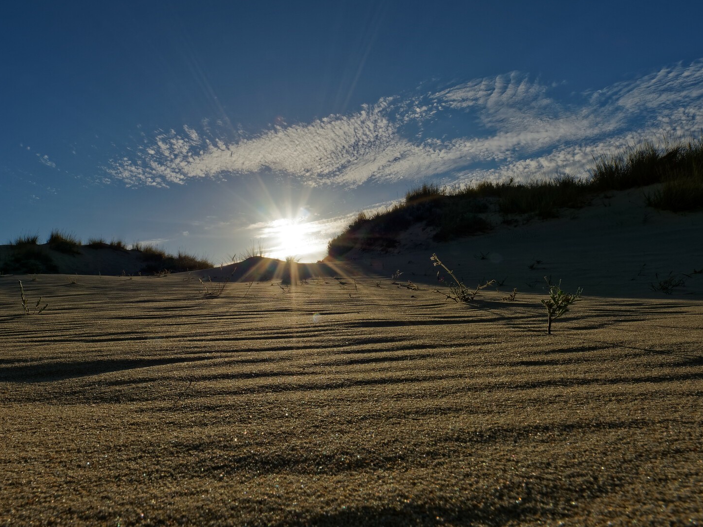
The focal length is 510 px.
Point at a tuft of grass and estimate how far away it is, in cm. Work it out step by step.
Pixel: (557, 302)
Edges: (545, 334), (562, 281)
Span in the image = √((562 − 545)² + (334 − 281)²) = 56 px
True span ≈ 17.2 cm
Depth = focal length × true span / span in the image = 510 × 17.2 / 56 = 156.6 cm
